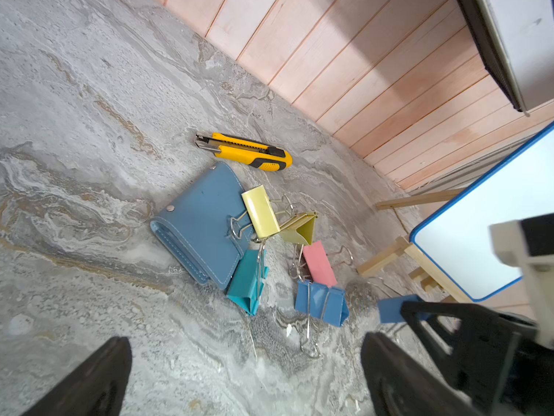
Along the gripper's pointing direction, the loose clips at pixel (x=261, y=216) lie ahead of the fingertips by 16 centimeters.
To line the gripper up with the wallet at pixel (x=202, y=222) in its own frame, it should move 4 centimeters left and 2 centimeters down.
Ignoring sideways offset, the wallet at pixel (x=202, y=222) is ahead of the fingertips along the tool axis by 12 centimeters.
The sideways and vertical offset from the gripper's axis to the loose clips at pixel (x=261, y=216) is 2 centimeters right and 4 centimeters down.
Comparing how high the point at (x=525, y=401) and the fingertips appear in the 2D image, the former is lower.
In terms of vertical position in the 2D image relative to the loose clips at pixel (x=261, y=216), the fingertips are further down.
